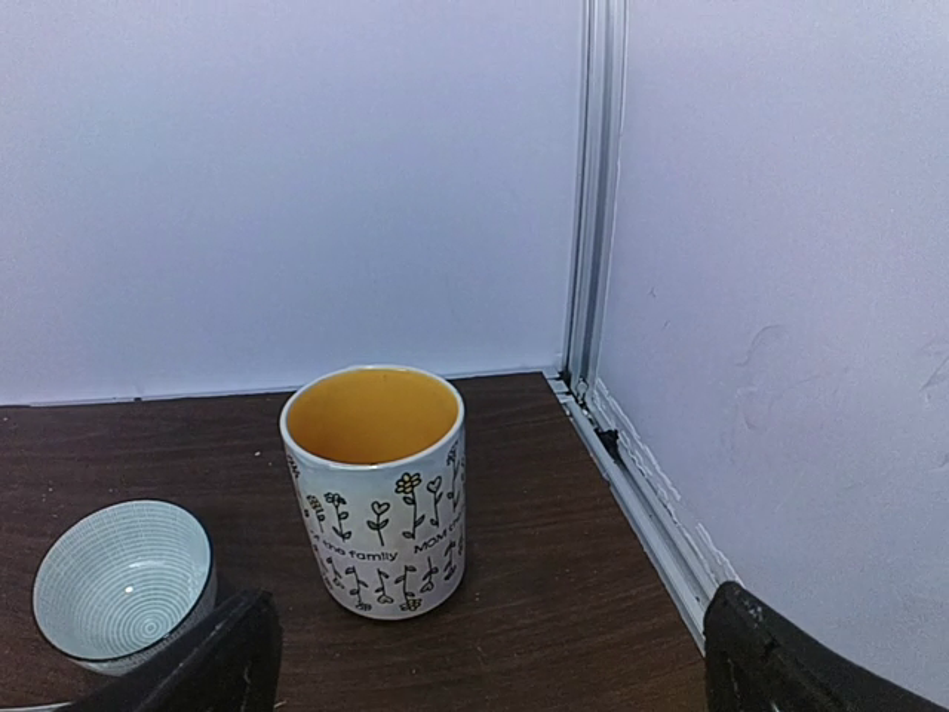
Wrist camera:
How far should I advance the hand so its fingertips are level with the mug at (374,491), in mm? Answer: ~98 mm
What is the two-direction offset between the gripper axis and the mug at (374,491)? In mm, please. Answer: 47 mm left, 46 mm down
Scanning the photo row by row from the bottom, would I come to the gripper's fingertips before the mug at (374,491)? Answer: yes
